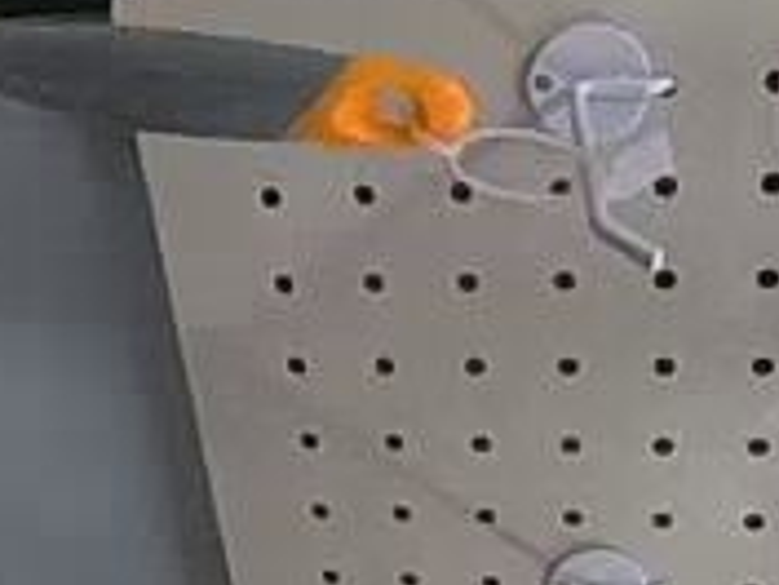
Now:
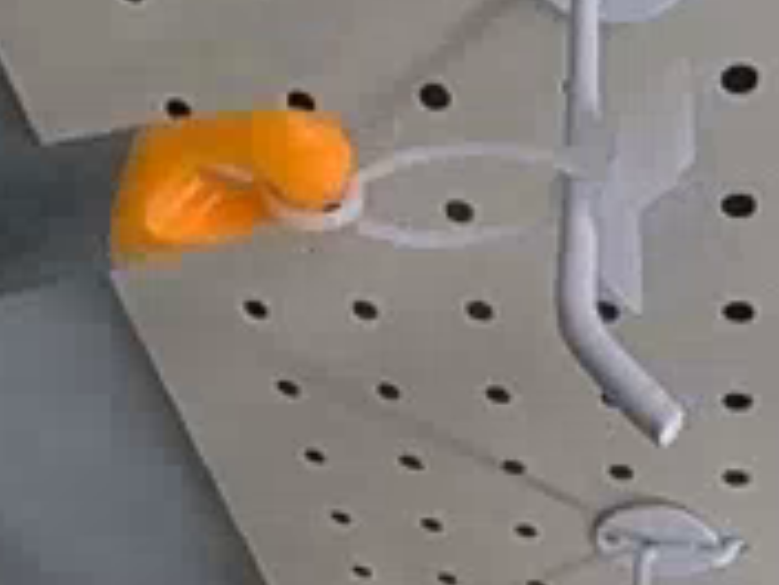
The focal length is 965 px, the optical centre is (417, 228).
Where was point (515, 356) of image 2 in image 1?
[500, 406]
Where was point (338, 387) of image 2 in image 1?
[351, 439]
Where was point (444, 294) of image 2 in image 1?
[449, 353]
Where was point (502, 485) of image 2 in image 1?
[475, 536]
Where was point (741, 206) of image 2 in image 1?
[667, 280]
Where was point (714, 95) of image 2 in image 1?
[649, 195]
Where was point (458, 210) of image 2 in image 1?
[467, 281]
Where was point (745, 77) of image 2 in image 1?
[669, 184]
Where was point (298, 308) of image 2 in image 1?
[331, 366]
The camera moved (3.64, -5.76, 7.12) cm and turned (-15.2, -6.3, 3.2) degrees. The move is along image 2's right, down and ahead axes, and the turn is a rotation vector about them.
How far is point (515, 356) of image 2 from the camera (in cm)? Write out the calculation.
In image 1: (500, 406)
Lens distortion: small
With the camera's turn undone = (500, 406) rotated by (15.2, 6.3, -3.2) degrees = (610, 141)
Shift in y = 141 − 356 = -215 px
Pixels from centre = 141 − 228 = -87 px
Depth = (focal length × move down − pixels from centre × move ahead) / shift = (965 × (-5.76) − (-87) × 7.12) / (-215) = (-5558.4 − (-619.44)) / (-215) = -4938.96 / (-215) = 23.0 cm
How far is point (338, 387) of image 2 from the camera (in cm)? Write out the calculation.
In image 1: (351, 439)
Lens distortion: small
With the camera's turn undone = (351, 439) rotated by (15.2, 6.3, -3.2) degrees = (463, 180)
Shift in y = 180 − 387 = -207 px
Pixels from centre = 180 − 228 = -48 px
Depth = (focal length × move down − pixels from centre × move ahead) / shift = (965 × (-5.76) − (-48) × 7.12) / (-207) = (-5558.4 − (-341.76)) / (-207) = -5216.64 / (-207) = 25.2 cm
